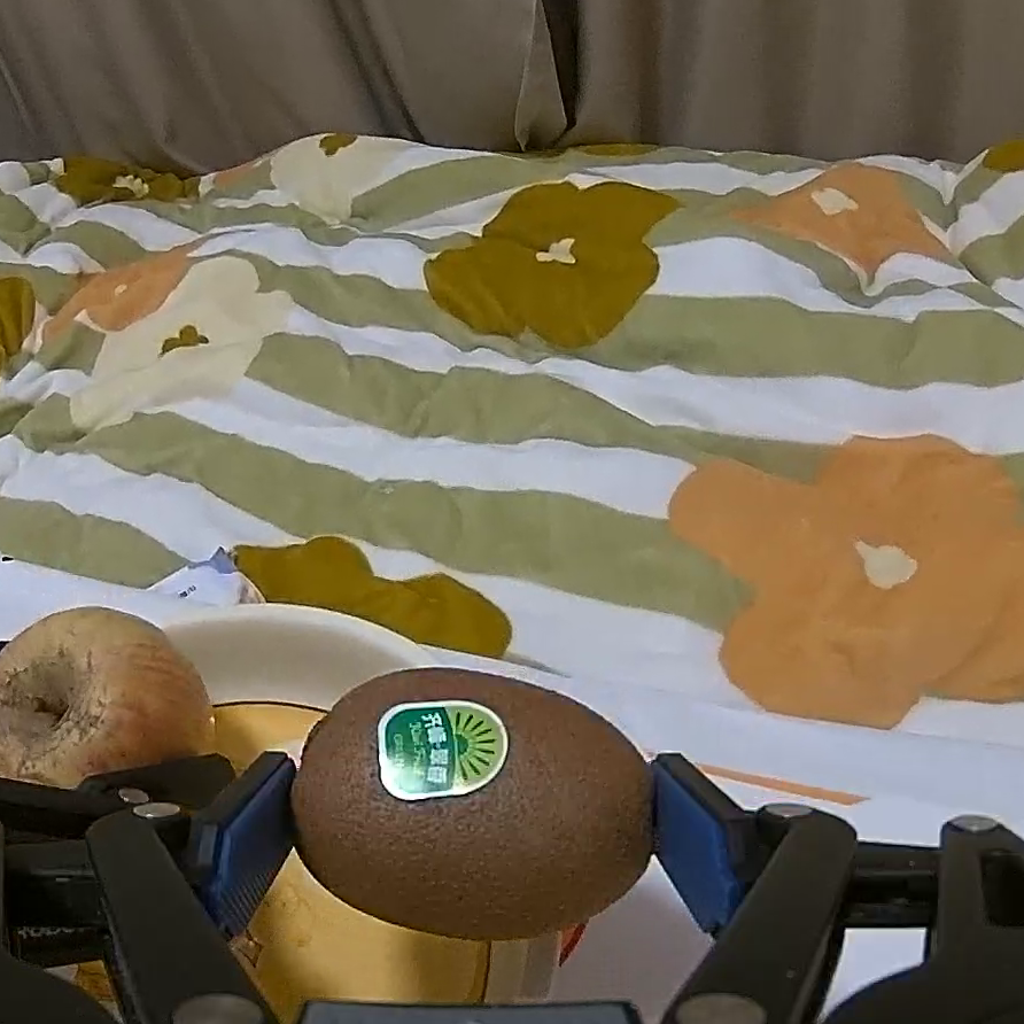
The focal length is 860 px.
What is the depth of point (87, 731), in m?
0.195
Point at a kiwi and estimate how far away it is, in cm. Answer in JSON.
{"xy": [505, 836], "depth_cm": 11.7}
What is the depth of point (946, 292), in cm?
61.4
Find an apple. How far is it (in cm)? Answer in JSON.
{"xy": [91, 691], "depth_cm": 20.1}
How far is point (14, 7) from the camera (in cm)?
117.0
